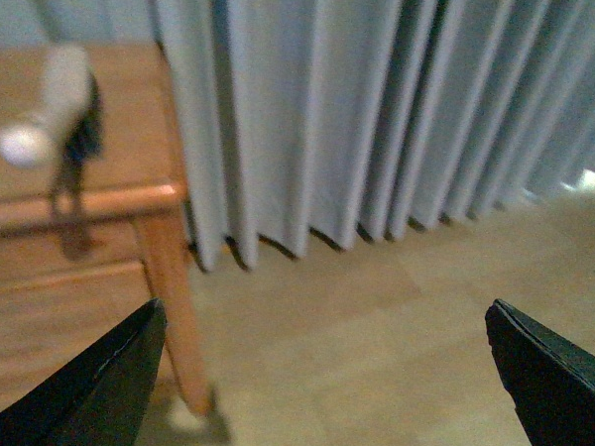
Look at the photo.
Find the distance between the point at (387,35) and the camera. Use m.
0.691 m.
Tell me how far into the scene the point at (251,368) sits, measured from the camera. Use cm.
76.9 cm.
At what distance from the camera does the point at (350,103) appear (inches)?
31.5 in.
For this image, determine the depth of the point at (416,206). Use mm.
1095 mm.
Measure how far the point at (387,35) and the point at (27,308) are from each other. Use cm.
67.1 cm.
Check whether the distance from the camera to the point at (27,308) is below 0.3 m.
No.
